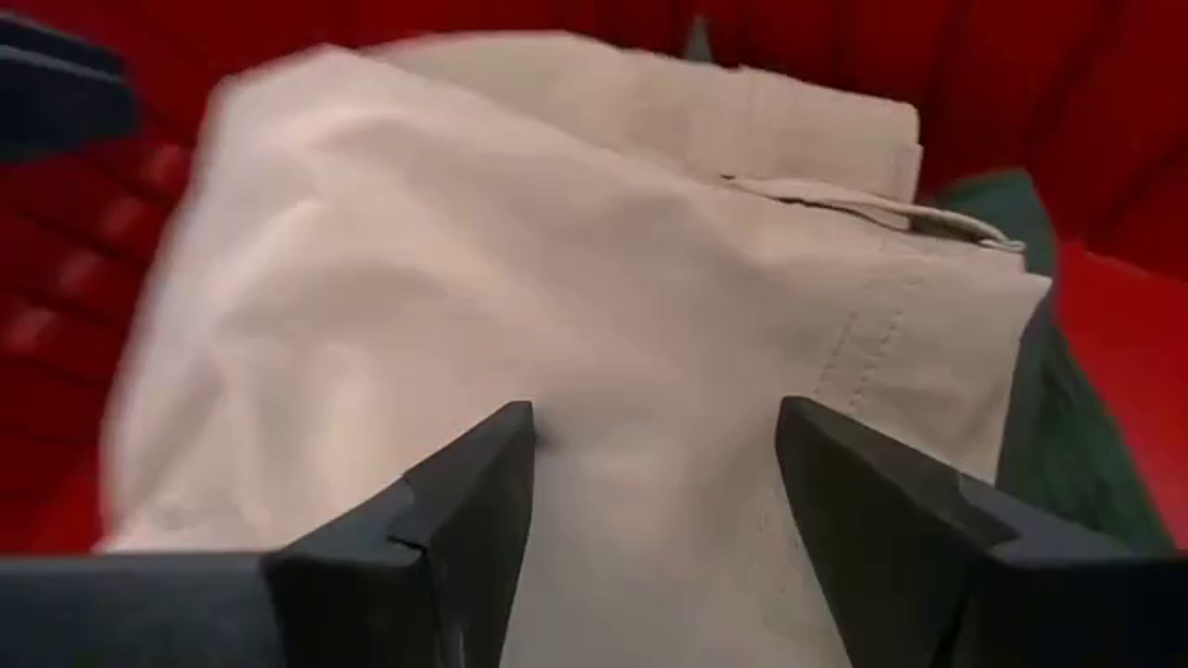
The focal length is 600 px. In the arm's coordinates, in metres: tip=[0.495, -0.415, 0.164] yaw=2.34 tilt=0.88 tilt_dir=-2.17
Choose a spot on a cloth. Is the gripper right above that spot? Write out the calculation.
Cloth: at (357, 295)
Going straight down, the gripper lands at: (658, 451)
Error right in the image: about -0.059 m
Error up in the image: about 0.032 m
Image right, in the arm's axes = (cos(yaw), sin(yaw)) = (cos(2.34), sin(2.34)) = (-0.696, 0.718)
Image up, in the arm's axes = (-sin(yaw), cos(yaw)) = (-0.718, -0.696)
Move = error right * image right + error up * image up = -0.059 * (-0.696, 0.718) + 0.032 * (-0.718, -0.696) = (0.018, -0.065) m
Target = tip + move = (0.495, -0.415) + (0.018, -0.065) = (0.513, -0.480) m
Distance to move = sqrt(0.018^2 + (-0.065)^2) = 0.067 m
Lined up (within 0.02 m)? 0.067 >= 0.02, so no
